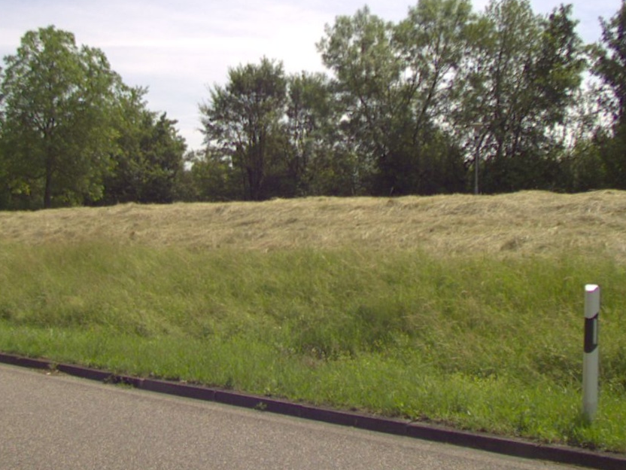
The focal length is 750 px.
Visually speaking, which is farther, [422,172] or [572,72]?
[422,172]

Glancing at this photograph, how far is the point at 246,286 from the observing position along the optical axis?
12.1 m

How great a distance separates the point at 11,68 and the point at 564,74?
28897 millimetres

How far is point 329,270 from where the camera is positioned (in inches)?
495

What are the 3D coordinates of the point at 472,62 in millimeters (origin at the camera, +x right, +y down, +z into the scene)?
(7769, -8272, 38251)

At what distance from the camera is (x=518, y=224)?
44.5ft

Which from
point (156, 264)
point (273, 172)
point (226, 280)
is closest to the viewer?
point (226, 280)

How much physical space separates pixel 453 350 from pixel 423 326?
4.04ft

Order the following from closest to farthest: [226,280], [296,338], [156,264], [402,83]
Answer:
[296,338]
[226,280]
[156,264]
[402,83]

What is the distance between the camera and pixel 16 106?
3919 centimetres

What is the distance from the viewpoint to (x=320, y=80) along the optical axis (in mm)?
42432

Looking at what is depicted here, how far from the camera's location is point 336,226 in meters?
15.7

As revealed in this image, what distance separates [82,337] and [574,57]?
1318 inches

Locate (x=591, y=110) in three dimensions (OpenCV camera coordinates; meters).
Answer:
(12.66, -5.60, 36.29)

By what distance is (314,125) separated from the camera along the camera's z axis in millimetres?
46535

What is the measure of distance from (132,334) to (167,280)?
174 cm

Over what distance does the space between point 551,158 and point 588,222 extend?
2600cm

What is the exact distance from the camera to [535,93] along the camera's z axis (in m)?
36.5

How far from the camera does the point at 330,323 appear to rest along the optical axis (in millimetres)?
10460

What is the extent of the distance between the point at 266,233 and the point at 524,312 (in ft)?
25.6

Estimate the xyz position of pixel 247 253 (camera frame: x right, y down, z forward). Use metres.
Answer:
(-1.23, 0.33, 13.75)

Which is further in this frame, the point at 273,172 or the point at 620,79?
the point at 273,172

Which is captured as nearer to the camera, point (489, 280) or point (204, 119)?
point (489, 280)
